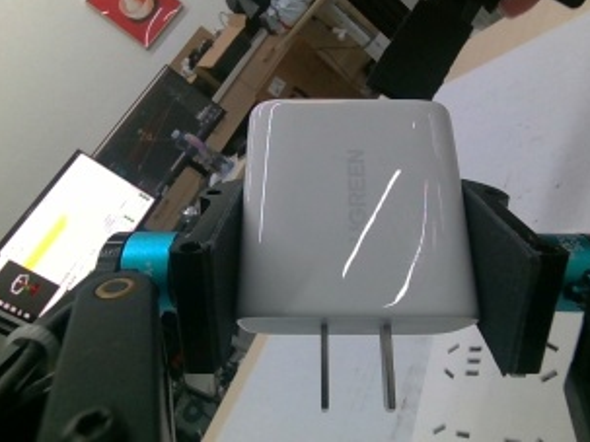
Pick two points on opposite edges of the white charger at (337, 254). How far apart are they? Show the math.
Physical span ≈ 4.2 cm
Edge pixels: (242, 254), (468, 254)
Apparent span = 468 − 242 = 226 px
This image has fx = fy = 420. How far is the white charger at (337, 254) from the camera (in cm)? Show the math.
Depth = focal length × physical span / apparent span = 420 × 4.2 / 226 = 7.8 cm
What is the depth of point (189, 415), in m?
1.552
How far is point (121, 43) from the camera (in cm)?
290.2
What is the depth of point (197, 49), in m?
3.108
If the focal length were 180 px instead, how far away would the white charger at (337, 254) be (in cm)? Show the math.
Depth = focal length × physical span / apparent span = 180 × 4.2 / 226 = 3.3 cm
